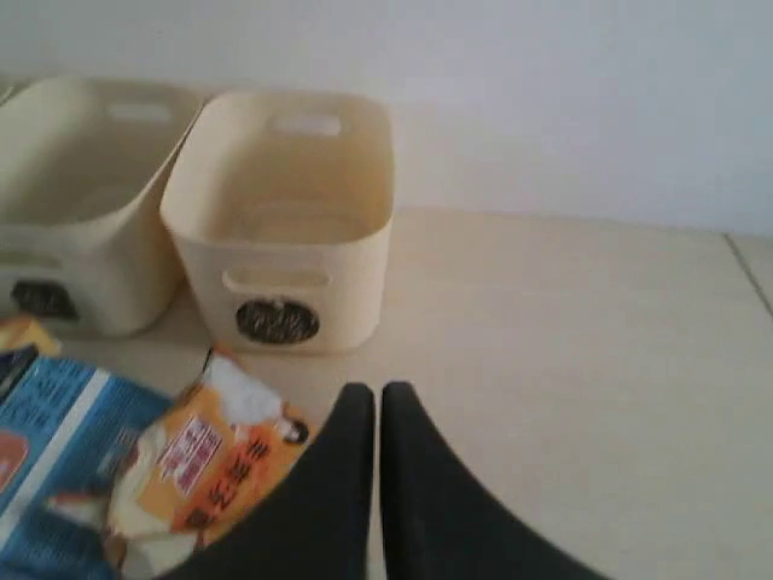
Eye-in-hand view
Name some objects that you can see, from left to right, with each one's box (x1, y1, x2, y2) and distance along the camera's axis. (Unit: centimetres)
- beige plastic bin: [0, 77, 202, 335]; 43.7 cm
- orange snack bag: [103, 353, 315, 579]; 39.2 cm
- beige plastic bin: [162, 91, 394, 353]; 66.6 cm

